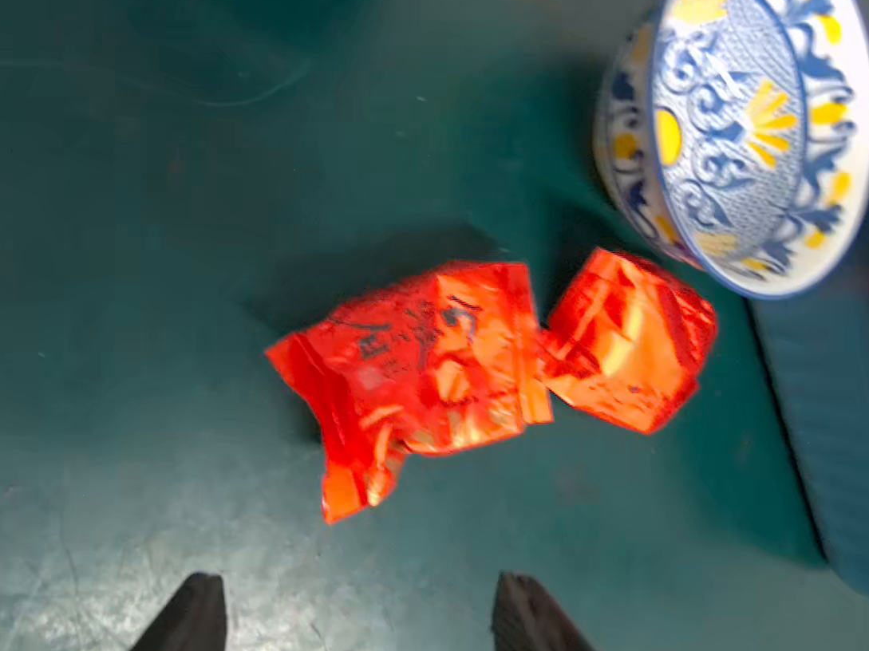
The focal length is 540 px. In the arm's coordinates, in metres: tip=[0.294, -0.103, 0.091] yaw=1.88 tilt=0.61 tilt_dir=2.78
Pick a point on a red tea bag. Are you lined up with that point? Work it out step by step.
Red tea bag: at (415, 368)
Where the gripper would land, going straight down: (262, 477)
Gap right in the image ≈ 0.040 m
Gap up in the image ≈ 0.033 m
Image right, in the arm's axes = (cos(yaw), sin(yaw)) = (cos(1.88), sin(1.88)) = (-0.304, 0.953)
Image up, in the arm's axes = (-sin(yaw), cos(yaw)) = (-0.953, -0.304)
Move = gap right * image right + gap up * image up = 0.040 * (-0.304, 0.953) + 0.033 * (-0.953, -0.304) = (-0.044, 0.028) m
Target = tip + move = (0.294, -0.103) + (-0.044, 0.028) = (0.250, -0.075) m
Distance to move = sqrt((-0.044)^2 + 0.028^2) = 0.052 m
Lined up (within 0.02 m)? 0.052 >= 0.02, so no
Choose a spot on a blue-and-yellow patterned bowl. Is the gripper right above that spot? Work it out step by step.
Blue-and-yellow patterned bowl: at (734, 125)
Where the gripper would land, going straight down: (262, 477)
Gap right in the image ≈ 0.195 m
Gap up in the image ≈ 0.121 m
Image right, in the arm's axes = (cos(yaw), sin(yaw)) = (cos(1.88), sin(1.88)) = (-0.304, 0.953)
Image up, in the arm's axes = (-sin(yaw), cos(yaw)) = (-0.953, -0.304)
Move = gap right * image right + gap up * image up = 0.195 * (-0.304, 0.953) + 0.121 * (-0.953, -0.304) = (-0.175, 0.149) m
Target = tip + move = (0.294, -0.103) + (-0.175, 0.149) = (0.119, 0.046) m
Distance to move = sqrt((-0.175)^2 + 0.149^2) = 0.230 m
Lined up (within 0.02 m)? 0.230 >= 0.02, so no
